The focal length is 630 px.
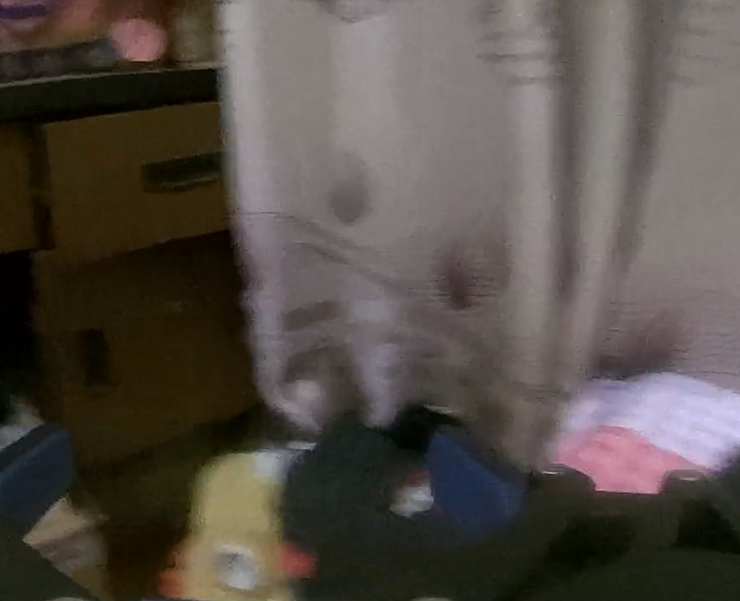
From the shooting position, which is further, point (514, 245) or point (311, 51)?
point (311, 51)

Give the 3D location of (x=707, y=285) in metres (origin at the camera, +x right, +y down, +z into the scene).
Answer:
(0.271, -0.010, 0.447)

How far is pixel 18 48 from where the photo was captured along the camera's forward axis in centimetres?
53.4

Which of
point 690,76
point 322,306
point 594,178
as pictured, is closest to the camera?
point 690,76

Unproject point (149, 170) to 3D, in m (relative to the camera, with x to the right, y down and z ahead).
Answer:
(-0.219, -0.132, 0.595)

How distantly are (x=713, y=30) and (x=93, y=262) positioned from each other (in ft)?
1.98

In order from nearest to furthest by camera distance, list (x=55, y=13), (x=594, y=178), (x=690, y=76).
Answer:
1. (x=690, y=76)
2. (x=594, y=178)
3. (x=55, y=13)

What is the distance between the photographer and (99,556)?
28.76 inches

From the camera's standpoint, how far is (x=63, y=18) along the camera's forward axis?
534 mm

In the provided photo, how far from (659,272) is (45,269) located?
574 mm

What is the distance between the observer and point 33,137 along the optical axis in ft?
1.71

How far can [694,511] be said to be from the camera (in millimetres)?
86

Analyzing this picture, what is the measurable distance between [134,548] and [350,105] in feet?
2.08

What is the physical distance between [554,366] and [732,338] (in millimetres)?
159

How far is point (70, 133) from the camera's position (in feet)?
1.74

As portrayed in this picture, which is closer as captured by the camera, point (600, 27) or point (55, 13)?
point (600, 27)

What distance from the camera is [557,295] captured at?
497 mm

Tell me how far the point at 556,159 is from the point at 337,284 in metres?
0.32

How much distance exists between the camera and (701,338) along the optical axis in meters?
0.47

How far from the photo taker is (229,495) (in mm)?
763

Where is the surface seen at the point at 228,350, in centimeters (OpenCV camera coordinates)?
(-16.8, 6.0, 73.4)

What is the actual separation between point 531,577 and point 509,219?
44.7 cm

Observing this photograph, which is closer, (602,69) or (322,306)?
(602,69)
